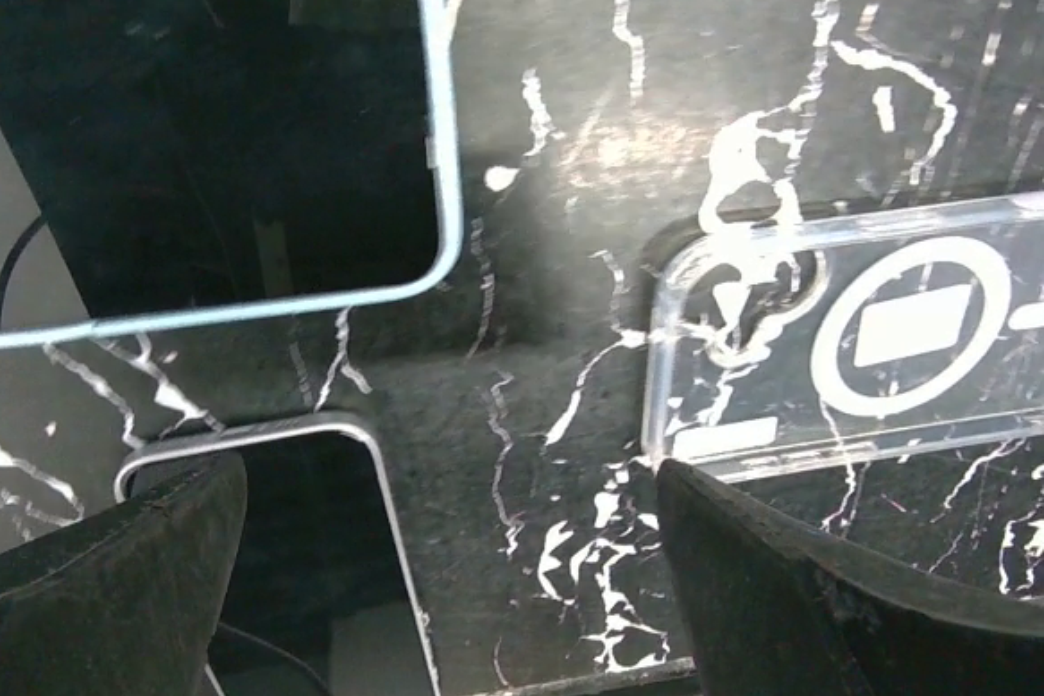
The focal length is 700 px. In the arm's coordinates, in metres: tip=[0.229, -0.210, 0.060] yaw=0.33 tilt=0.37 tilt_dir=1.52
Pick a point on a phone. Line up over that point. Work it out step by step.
Phone: at (321, 670)
Spot straight below the gripper: (427, 376)
Offset right in the image ≈ -0.037 m
Offset up in the image ≈ -0.109 m
Image right, in the arm's axes = (cos(yaw), sin(yaw)) = (cos(0.33), sin(0.33)) = (0.946, 0.324)
Image up, in the arm's axes = (-sin(yaw), cos(yaw)) = (-0.324, 0.946)
Move = offset right × image right + offset up × image up = -0.037 × (0.946, 0.324) + (-0.109) × (-0.324, 0.946) = (0.000, -0.115) m
Target = tip + move = (0.229, -0.210) + (0.000, -0.115) = (0.229, -0.325) m
Length of the move = √(0.000² + (-0.115)²) = 0.115 m
Lined up before the move (within 0.02 m)? 0.115 ≥ 0.02, so no
